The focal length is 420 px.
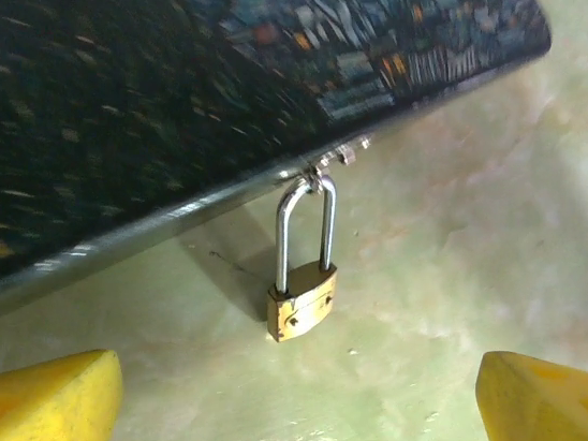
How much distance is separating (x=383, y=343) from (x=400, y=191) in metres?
0.081

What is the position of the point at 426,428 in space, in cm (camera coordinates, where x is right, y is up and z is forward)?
(6.4, -10.0, 20.3)

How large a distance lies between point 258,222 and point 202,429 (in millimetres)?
84

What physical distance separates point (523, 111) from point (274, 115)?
0.888 ft

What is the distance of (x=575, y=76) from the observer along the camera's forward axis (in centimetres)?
34.9

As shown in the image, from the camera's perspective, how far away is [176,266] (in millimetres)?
164

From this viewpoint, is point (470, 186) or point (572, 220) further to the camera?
point (572, 220)

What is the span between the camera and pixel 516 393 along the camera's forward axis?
0.079 m

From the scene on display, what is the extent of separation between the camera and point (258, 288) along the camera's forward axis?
0.178 metres

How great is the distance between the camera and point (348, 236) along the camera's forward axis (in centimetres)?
20.6

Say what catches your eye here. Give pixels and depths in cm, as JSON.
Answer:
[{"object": "padlock", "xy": [300, 309], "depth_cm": 16.3}]

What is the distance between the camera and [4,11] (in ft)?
0.248

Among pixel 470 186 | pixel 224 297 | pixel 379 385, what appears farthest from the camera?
pixel 470 186

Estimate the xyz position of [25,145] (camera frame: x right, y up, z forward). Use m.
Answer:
(-0.047, 0.013, 0.073)

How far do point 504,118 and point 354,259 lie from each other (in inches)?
6.64

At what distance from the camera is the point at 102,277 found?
152 millimetres

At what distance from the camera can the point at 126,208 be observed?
7.8cm

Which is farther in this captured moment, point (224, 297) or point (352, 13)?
point (224, 297)
